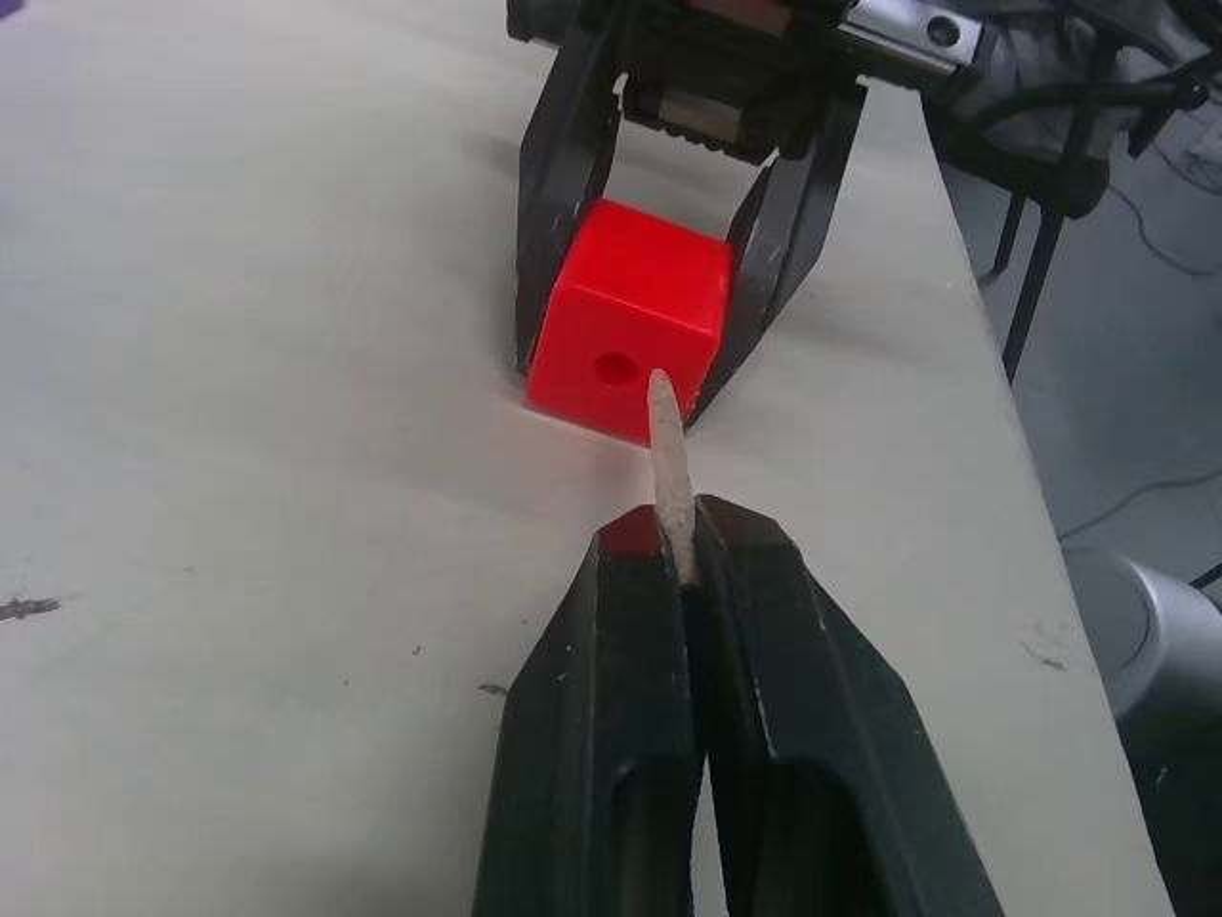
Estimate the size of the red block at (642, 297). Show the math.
Physical size: about 3.9 cm
Opposite edges: (596, 427), (669, 224)
Size in the image = sqrt((669 - 596)^2 + (427 - 224)^2) = 216 px
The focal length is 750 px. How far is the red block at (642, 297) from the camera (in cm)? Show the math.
Distance from the camera = focal length * physical size / size in the image = 750 * 3.9 / 216 = 13.5 cm
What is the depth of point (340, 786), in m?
0.09
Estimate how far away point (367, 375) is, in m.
0.14
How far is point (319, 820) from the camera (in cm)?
8.8
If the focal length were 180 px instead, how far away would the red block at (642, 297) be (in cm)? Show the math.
Distance from the camera = focal length * physical size / size in the image = 180 * 3.9 / 216 = 3.2 cm
